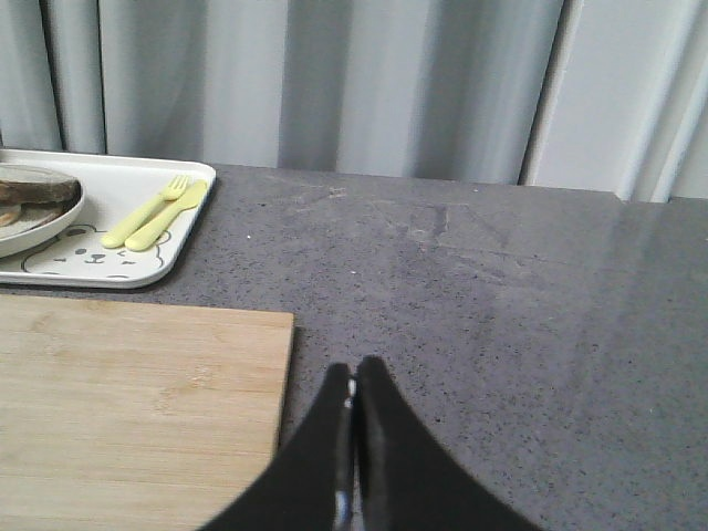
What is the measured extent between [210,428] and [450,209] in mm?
412

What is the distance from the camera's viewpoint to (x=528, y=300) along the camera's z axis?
484mm

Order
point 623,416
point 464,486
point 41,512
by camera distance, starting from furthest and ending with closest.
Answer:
point 623,416 > point 41,512 > point 464,486

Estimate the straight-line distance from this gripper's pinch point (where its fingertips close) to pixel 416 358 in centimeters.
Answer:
29.4

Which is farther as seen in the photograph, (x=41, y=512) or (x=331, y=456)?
(x=41, y=512)

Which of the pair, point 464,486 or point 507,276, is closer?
point 464,486

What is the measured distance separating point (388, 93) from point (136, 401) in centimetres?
48.4

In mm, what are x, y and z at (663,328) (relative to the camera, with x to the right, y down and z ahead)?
(264, 64, 465)

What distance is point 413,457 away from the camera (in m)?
0.077

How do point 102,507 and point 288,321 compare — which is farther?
point 288,321

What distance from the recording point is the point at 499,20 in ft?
2.075

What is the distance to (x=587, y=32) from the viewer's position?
0.621 m

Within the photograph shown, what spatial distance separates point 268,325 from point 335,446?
0.320 m

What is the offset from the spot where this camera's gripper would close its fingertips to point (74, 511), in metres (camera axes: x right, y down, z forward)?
(-0.134, 0.091, 0.144)

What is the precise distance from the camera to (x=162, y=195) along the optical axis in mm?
581

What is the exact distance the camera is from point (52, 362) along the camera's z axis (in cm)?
34.7

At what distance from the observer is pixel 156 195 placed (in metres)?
0.579

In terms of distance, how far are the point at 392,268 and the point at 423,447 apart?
1.420 ft

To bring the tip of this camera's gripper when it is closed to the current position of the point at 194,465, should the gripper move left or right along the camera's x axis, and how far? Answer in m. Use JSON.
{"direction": "left", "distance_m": 0.085}

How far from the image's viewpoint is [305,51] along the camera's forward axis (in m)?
0.656

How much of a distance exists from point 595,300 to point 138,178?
50.1 cm

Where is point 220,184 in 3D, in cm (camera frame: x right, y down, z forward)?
(-15.4, -8.1, 64.7)

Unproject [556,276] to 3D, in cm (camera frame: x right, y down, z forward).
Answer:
(19.8, 2.2, 52.4)

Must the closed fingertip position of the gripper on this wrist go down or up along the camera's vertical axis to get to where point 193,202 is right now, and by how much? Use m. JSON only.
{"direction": "up", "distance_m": 0.085}

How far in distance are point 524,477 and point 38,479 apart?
0.262m

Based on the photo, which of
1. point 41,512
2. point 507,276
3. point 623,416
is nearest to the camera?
point 41,512

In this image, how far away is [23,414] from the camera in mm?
310
